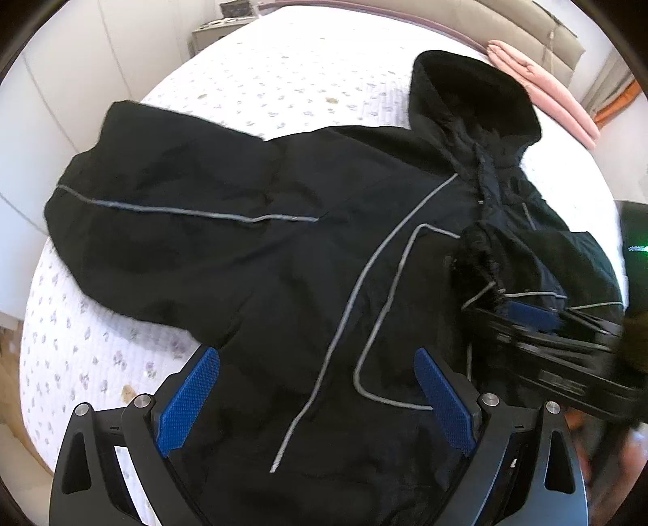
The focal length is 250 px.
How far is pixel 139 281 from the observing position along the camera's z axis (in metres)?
0.187

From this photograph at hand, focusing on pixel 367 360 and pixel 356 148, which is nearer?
pixel 367 360

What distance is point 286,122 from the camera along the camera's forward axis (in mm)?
330

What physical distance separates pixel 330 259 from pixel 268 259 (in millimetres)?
55

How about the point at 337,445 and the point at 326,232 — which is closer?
the point at 337,445

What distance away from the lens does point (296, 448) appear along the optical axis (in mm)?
171

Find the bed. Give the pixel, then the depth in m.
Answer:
[284, 77], 0.384 m

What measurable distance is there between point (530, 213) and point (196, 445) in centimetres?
50.2

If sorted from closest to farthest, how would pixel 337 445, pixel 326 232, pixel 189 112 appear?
pixel 337 445
pixel 326 232
pixel 189 112

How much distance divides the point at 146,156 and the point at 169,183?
4.4 cm

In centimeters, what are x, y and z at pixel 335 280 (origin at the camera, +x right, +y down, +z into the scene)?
(1.3, 0.5, 21.9)

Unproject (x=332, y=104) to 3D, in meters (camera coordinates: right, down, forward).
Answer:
(0.020, -0.292, 0.357)

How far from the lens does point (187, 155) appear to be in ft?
0.673

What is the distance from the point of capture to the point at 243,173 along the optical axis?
22.8 cm

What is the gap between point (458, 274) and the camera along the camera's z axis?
221 millimetres

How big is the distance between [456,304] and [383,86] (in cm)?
45.9

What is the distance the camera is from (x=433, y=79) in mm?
289

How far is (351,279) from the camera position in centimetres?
22.1
